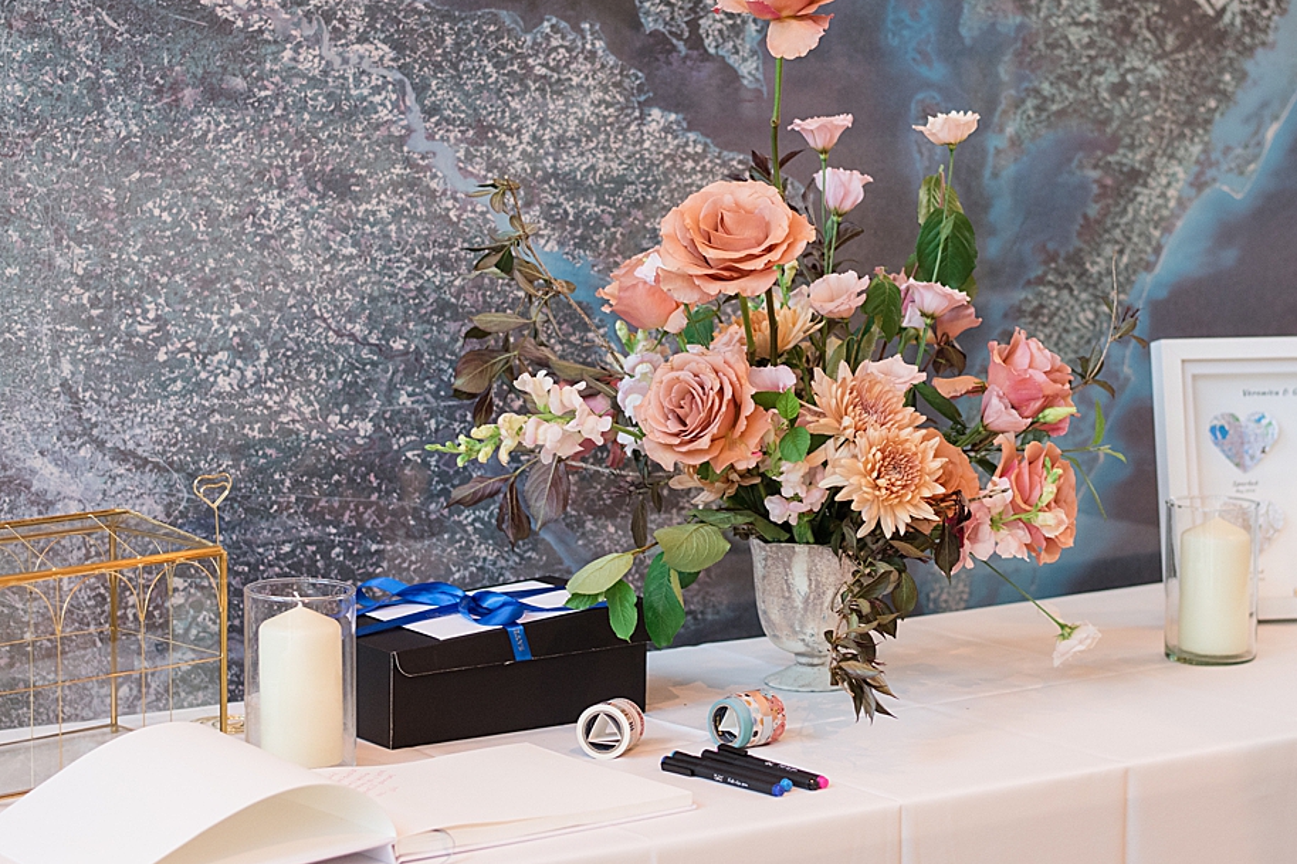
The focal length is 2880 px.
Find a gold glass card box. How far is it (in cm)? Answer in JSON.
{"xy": [29, 647], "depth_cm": 201.6}
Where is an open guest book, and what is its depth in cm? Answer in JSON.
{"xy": [266, 813], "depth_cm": 175.3}
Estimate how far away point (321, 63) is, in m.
2.19
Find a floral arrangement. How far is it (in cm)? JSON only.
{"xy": [778, 382], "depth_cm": 203.0}
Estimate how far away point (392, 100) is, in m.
2.22
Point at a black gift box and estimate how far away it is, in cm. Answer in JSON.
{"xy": [493, 680], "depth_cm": 202.8}
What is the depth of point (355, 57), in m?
2.21
